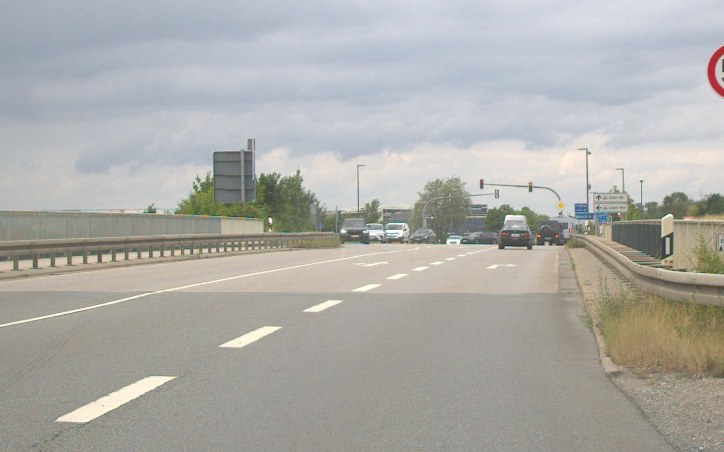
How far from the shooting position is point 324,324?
2049cm

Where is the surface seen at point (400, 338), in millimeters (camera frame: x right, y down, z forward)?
(423, 1231, 18379)

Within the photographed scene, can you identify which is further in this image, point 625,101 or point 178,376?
point 625,101

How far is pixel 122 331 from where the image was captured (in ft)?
61.8

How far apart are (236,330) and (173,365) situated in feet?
13.5

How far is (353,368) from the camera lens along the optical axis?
14956mm

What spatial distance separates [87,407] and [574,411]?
11.4ft

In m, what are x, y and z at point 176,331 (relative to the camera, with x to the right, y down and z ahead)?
(-2.11, 1.20, 19.07)

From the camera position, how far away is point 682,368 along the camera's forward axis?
47.0 ft

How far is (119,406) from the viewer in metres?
12.1

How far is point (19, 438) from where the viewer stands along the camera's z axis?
1046 centimetres

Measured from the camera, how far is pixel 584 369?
15.0 meters

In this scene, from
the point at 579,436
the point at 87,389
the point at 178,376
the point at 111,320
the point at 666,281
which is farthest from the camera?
the point at 111,320

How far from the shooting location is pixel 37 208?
147 feet

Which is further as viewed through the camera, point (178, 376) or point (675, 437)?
point (178, 376)

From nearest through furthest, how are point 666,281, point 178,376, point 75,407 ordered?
point 75,407 → point 178,376 → point 666,281

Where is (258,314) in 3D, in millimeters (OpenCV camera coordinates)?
(-1375, 1161, 22172)

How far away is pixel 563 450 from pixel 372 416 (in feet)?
6.58

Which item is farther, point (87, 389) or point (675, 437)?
point (87, 389)

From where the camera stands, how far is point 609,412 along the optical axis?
1204 centimetres

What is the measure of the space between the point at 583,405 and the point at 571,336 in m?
6.46

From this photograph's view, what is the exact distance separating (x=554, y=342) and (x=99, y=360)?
5179mm

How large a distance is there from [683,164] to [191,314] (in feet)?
25.7
